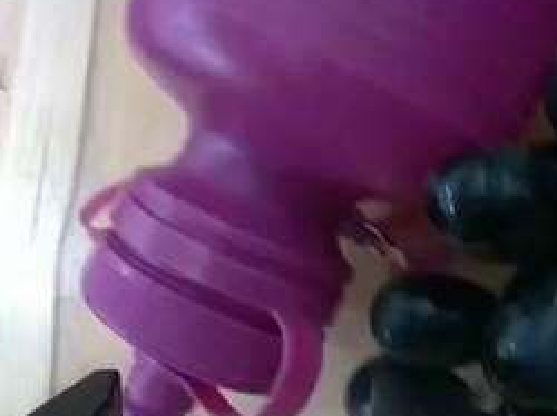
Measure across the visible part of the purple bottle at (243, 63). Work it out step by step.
Actual size ≈ 5.4 cm
Opposite edges: (129, 3), (436, 166)
Apparent size = √((436 − 129)² + (166 − 3)²) = 348 px
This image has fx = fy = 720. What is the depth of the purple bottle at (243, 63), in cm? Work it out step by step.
Distance = focal length × actual size ÷ apparent size = 720 × 5.4 ÷ 348 = 11.2 cm
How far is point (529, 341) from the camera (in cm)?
10.1
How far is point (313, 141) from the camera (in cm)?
10.7
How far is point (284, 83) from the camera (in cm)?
10.3
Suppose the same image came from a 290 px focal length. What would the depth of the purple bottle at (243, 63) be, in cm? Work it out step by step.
Distance = focal length × actual size ÷ apparent size = 290 × 5.4 ÷ 348 = 4.5 cm
